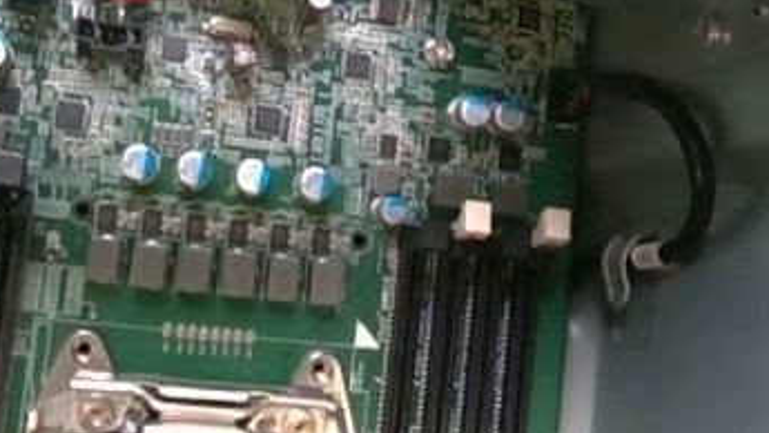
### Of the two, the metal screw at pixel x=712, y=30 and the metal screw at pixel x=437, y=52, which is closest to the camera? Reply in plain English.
The metal screw at pixel x=712, y=30, I think.

